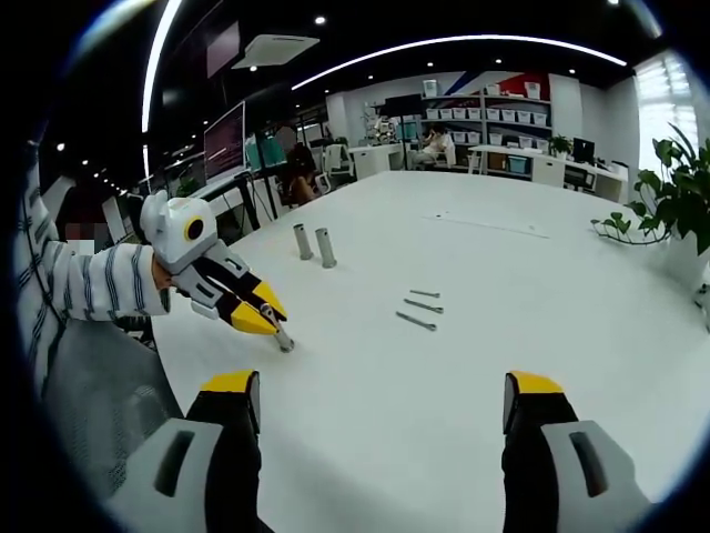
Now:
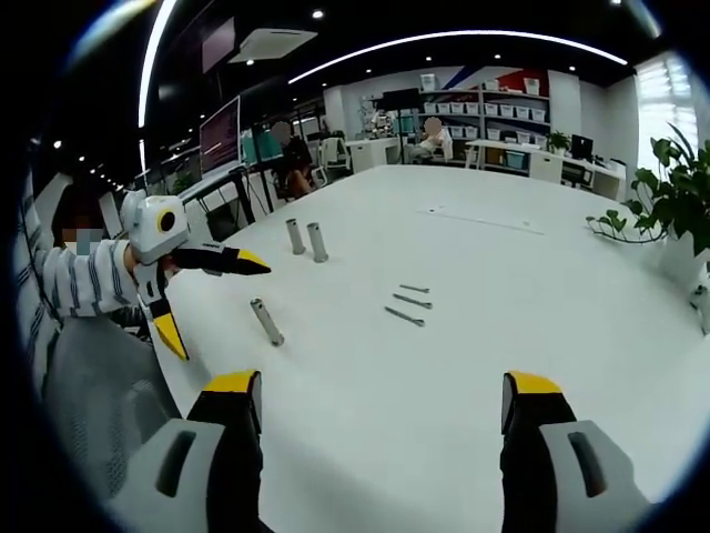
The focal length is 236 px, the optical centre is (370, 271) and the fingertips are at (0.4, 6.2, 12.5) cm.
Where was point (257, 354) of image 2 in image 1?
[265, 360]
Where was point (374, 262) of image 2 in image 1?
[383, 267]
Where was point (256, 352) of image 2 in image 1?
[264, 358]
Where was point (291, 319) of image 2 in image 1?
[300, 325]
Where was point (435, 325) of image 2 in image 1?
[444, 330]
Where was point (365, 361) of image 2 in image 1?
[376, 366]
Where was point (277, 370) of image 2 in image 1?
[285, 375]
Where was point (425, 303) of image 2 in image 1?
[436, 308]
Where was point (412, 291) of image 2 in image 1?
[422, 296]
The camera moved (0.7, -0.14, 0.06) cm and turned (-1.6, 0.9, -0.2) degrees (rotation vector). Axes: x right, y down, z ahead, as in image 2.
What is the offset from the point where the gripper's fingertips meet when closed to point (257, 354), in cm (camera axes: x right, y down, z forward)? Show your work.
In image 1: (265, 360)
Lens distortion: too large to triangulate
Depth by eye ≈ 23.7 cm
Right of the camera ≈ -13.0 cm
Down from the camera ≈ 9.6 cm
Offset = (right, down, depth) - fingertips = (-13.0, 9.6, 23.7) - (0.4, 6.2, 12.5) = (-13.4, 3.4, 11.2) cm
Between the fingers? no
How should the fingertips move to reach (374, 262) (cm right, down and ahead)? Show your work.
In image 1: (383, 267)
Lens distortion: small
Corrected for the turn = (383, 267) rotated by (1.6, -0.9, 0.2) degrees = (379, 260)
Disparity in x = 379 - 374 = 5 px, too small to triangulate
Depth by eye ≈ 36.6 cm
Right of the camera = (x - centre x) × depth / focal length = (374 - 370) × 36.6 / 236 = 0.6 cm
Down from the camera = (y - centre y) × depth / focal length = (262 - 271) × 36.6 / 236 = -1.4 cm
Offset = (right, down, depth) - fingertips = (0.6, -1.4, 36.6) - (0.4, 6.2, 12.5) = (0.2, -7.6, 24.1) cm
Between the fingers? no
